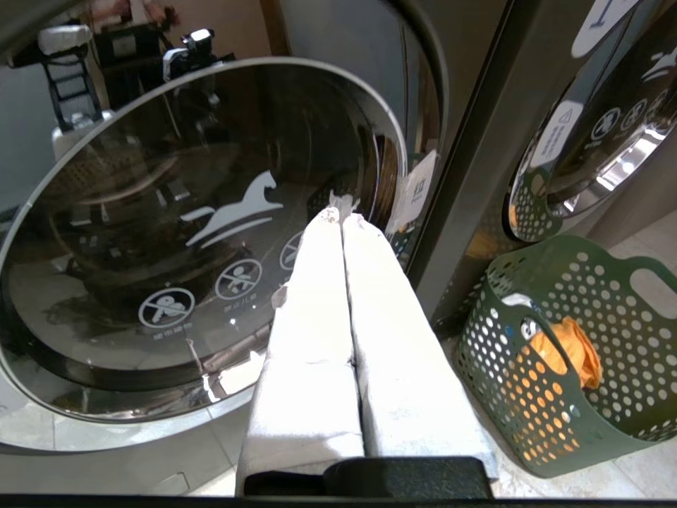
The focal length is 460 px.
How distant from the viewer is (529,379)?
80.7 cm

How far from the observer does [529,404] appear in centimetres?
83.6

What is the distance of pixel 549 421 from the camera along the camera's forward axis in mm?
797

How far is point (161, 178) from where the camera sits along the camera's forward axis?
0.35 m

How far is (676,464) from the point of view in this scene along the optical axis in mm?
1030

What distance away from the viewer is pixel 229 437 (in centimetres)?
69.4

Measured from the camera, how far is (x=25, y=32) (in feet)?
0.74
